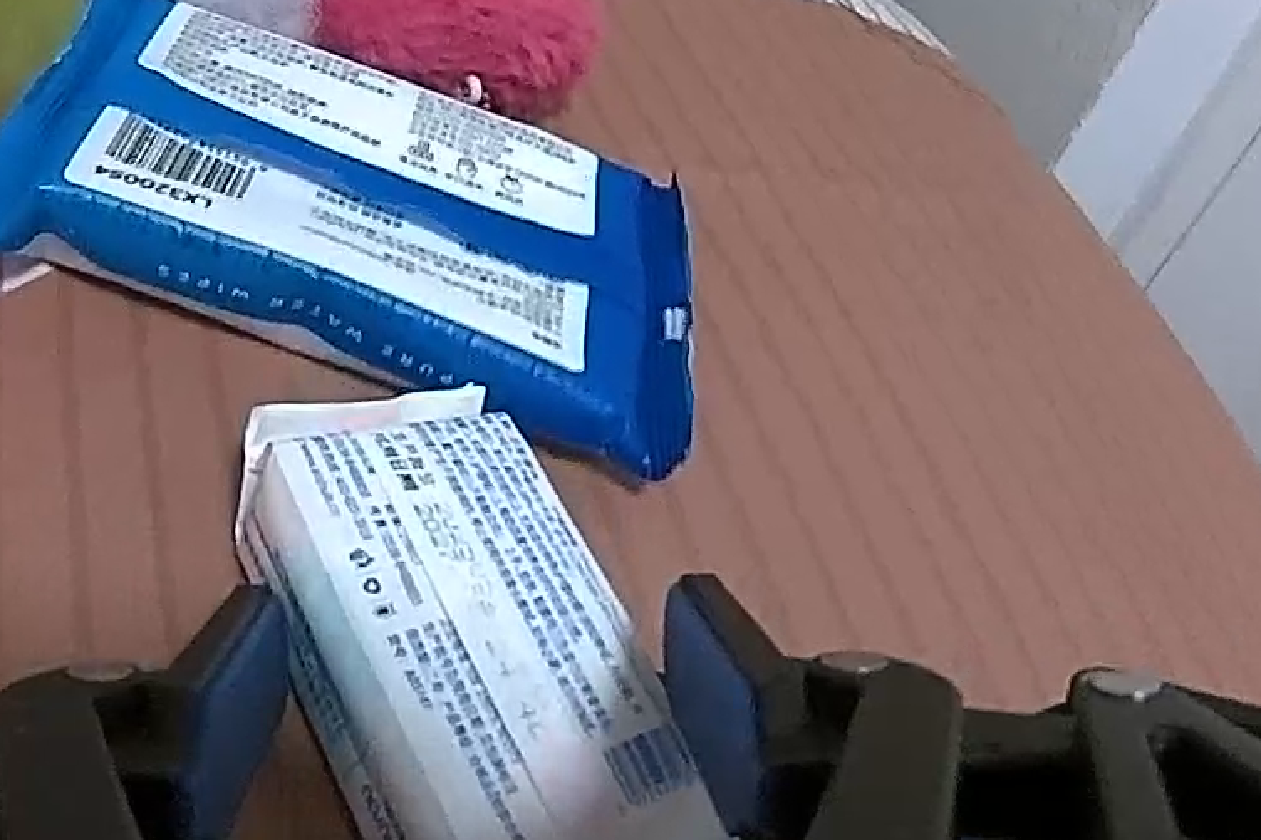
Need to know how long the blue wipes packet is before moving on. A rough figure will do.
around 126 millimetres
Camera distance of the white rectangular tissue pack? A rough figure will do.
around 148 millimetres
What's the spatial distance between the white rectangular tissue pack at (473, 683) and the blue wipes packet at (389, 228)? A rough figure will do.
around 92 millimetres
